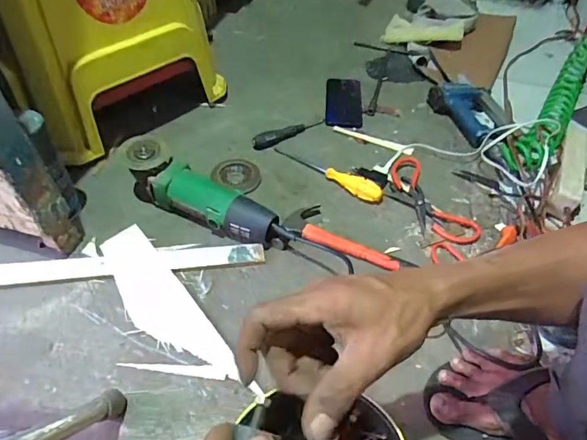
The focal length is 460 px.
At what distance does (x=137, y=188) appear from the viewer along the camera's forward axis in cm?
78.3

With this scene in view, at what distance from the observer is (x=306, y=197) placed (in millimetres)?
783

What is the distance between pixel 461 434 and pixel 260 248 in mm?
364

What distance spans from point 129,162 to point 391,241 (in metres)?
0.417

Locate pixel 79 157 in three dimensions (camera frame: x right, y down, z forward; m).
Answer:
(-0.354, -0.104, 0.784)

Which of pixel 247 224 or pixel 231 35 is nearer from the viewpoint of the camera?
pixel 247 224

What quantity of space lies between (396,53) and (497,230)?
1.895 feet

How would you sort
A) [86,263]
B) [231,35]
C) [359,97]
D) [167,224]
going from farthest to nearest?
1. [231,35]
2. [359,97]
3. [167,224]
4. [86,263]

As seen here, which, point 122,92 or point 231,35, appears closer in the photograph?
point 122,92

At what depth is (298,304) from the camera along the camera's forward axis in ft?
0.976

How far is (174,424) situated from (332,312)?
1.118 feet

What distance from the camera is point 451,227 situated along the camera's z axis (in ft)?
2.447

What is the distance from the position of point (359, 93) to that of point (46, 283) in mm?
701

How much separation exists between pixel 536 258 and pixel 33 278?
0.627 metres

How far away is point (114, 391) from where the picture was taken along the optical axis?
53.5cm

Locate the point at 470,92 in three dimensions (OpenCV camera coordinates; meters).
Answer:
(0.379, -0.272, 0.952)

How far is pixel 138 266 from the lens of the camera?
66.6 centimetres

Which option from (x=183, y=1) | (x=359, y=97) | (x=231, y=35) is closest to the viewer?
(x=183, y=1)

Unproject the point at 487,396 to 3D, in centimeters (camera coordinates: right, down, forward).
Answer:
(23.0, 20.9, 52.5)

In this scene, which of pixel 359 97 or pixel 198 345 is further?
pixel 359 97

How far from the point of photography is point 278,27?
49.77 inches

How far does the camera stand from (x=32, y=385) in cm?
56.2

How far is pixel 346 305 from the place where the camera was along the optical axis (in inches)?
11.59
